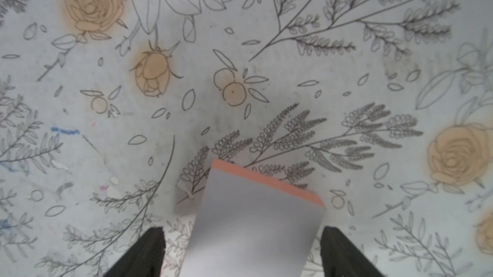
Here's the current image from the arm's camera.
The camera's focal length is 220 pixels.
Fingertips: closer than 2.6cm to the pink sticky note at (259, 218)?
Yes
